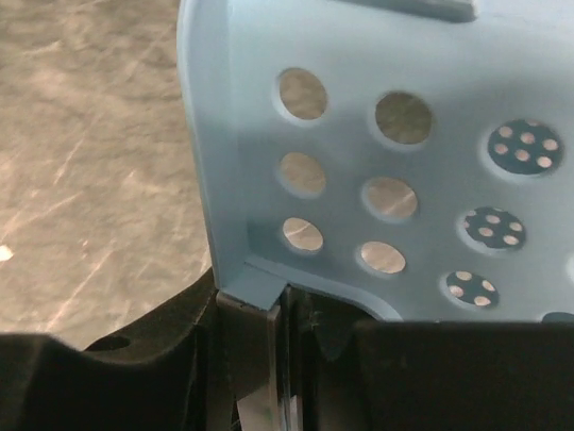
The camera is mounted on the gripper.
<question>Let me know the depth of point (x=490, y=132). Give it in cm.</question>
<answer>Maybe 6.7cm.</answer>
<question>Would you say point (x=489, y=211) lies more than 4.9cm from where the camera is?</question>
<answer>yes</answer>
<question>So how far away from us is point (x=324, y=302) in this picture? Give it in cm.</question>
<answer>Approximately 9.5cm.</answer>
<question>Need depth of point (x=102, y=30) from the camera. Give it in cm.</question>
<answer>Point (x=102, y=30) sits about 23.5cm away.</answer>
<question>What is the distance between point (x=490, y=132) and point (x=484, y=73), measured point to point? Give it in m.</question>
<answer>Looks like 0.009m.</answer>
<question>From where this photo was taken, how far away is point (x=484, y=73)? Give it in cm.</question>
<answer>Close to 6.2cm.</answer>
